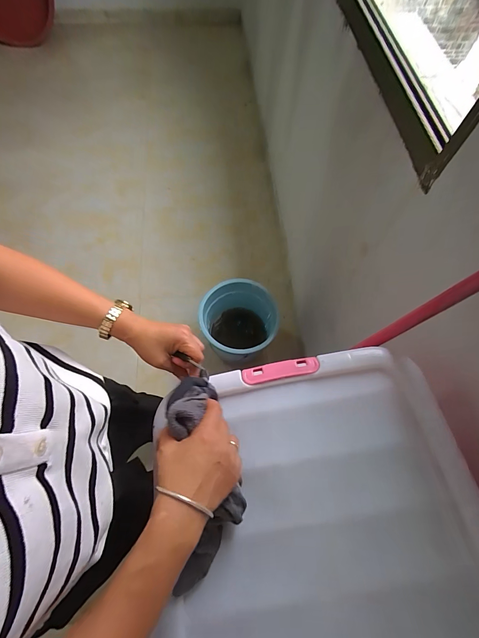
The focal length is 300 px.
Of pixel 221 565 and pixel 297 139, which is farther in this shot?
pixel 297 139

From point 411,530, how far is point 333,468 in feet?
0.33

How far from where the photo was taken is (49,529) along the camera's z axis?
0.686 feet

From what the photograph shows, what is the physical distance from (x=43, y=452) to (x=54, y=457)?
21 millimetres

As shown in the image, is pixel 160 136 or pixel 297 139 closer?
pixel 297 139

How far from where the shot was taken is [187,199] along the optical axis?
77.29 inches

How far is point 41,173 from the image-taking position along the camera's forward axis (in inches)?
79.86

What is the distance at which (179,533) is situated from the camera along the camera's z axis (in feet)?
0.92

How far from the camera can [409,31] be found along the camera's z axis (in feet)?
2.89

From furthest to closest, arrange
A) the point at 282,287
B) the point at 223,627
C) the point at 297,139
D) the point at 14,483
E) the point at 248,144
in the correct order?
the point at 248,144
the point at 297,139
the point at 282,287
the point at 223,627
the point at 14,483

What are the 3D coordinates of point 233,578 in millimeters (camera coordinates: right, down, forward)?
(-7, 310, 357)

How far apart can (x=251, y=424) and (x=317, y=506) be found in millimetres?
126

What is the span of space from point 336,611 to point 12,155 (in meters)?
2.84

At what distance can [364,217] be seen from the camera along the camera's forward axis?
5.129 feet

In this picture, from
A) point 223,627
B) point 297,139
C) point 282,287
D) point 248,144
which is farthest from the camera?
point 248,144

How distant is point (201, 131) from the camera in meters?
1.99

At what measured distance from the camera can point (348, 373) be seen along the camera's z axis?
444mm

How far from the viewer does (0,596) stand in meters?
0.17

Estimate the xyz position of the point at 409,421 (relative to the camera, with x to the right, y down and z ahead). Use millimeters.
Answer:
(225, 135, 396)

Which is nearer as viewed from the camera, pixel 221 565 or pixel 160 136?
pixel 221 565

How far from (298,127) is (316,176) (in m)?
0.29

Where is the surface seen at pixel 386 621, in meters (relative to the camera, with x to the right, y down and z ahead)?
(0.157, 0.323, 0.320)

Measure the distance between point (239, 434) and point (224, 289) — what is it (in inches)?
35.08
